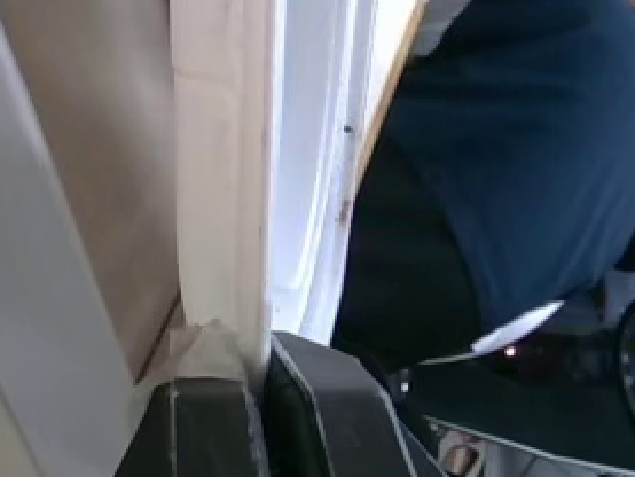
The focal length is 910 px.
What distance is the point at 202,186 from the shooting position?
0.261ft

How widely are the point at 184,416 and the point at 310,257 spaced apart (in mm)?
83

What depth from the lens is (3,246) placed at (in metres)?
0.096

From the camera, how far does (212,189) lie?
7.9 centimetres

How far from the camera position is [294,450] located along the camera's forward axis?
7.3 centimetres

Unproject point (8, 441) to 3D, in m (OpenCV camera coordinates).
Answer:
(-0.038, 0.025, 0.106)

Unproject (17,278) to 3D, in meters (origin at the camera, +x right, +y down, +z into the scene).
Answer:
(-0.034, 0.004, 0.098)

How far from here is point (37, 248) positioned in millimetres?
97

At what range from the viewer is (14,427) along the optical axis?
108 mm

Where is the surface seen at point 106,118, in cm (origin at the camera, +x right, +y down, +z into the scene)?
(-2.7, -1.6, 11.7)

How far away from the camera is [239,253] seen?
0.271ft

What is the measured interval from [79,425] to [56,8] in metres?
0.051

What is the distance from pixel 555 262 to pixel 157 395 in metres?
0.895

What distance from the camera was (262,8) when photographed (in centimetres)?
7.1

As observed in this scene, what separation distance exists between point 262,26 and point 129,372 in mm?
51

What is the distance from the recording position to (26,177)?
0.301 ft

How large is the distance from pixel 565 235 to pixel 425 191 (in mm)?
147
